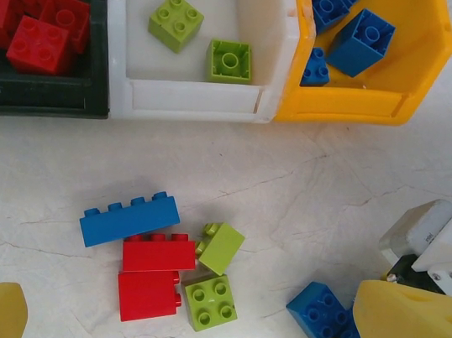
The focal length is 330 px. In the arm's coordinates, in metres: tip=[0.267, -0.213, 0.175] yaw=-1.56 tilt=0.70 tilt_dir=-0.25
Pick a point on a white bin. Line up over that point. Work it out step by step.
White bin: pixel (191, 100)
Where the gripper would land: (146, 270)
Error right in the image: about 0.028 m
Error up in the image: about 0.116 m
Image right, in the arm's axes = (cos(yaw), sin(yaw)) = (cos(-1.56), sin(-1.56)) = (0.011, -1.000)
Image up, in the arm's axes = (-sin(yaw), cos(yaw)) = (1.000, 0.011)
Move = error right * image right + error up * image up = 0.028 * (0.011, -1.000) + 0.116 * (1.000, 0.011) = (0.116, -0.027) m
Target = tip + move = (0.267, -0.213) + (0.116, -0.027) = (0.383, -0.240) m
Length of the move = sqrt(0.116^2 + (-0.027)^2) = 0.119 m
Already lined up (within 0.02 m)? 0.119 >= 0.02, so no
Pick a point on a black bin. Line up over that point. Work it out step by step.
Black bin: pixel (16, 103)
Where the gripper would land: (146, 270)
Error right in the image: about -0.087 m
Error up in the image: about 0.107 m
Image right, in the arm's axes = (cos(yaw), sin(yaw)) = (cos(-1.56), sin(-1.56)) = (0.011, -1.000)
Image up, in the arm's axes = (-sin(yaw), cos(yaw)) = (1.000, 0.011)
Move = error right * image right + error up * image up = -0.087 * (0.011, -1.000) + 0.107 * (1.000, 0.011) = (0.106, 0.088) m
Target = tip + move = (0.267, -0.213) + (0.106, 0.088) = (0.373, -0.125) m
Length of the move = sqrt(0.106^2 + 0.088^2) = 0.138 m
Already lined up (within 0.02 m)? 0.138 >= 0.02, so no
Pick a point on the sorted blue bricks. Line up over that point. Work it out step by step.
Sorted blue bricks: pixel (368, 40)
Where the gripper would land: (146, 270)
Error right in the image: about 0.172 m
Error up in the image: about 0.177 m
Image right, in the arm's axes = (cos(yaw), sin(yaw)) = (cos(-1.56), sin(-1.56)) = (0.011, -1.000)
Image up, in the arm's axes = (-sin(yaw), cos(yaw)) = (1.000, 0.011)
Move = error right * image right + error up * image up = 0.172 * (0.011, -1.000) + 0.177 * (1.000, 0.011) = (0.179, -0.170) m
Target = tip + move = (0.267, -0.213) + (0.179, -0.170) = (0.446, -0.383) m
Length of the move = sqrt(0.179^2 + (-0.170)^2) = 0.247 m
Already lined up (within 0.02 m)? 0.247 >= 0.02, so no
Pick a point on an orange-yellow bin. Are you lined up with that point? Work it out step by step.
Orange-yellow bin: pixel (343, 107)
Where the gripper would land: (146, 270)
Error right in the image: about 0.148 m
Error up in the image: about 0.120 m
Image right, in the arm's axes = (cos(yaw), sin(yaw)) = (cos(-1.56), sin(-1.56)) = (0.011, -1.000)
Image up, in the arm's axes = (-sin(yaw), cos(yaw)) = (1.000, 0.011)
Move = error right * image right + error up * image up = 0.148 * (0.011, -1.000) + 0.120 * (1.000, 0.011) = (0.122, -0.147) m
Target = tip + move = (0.267, -0.213) + (0.122, -0.147) = (0.389, -0.360) m
Length of the move = sqrt(0.122^2 + (-0.147)^2) = 0.191 m
Lined up (within 0.02 m)? 0.191 >= 0.02, so no
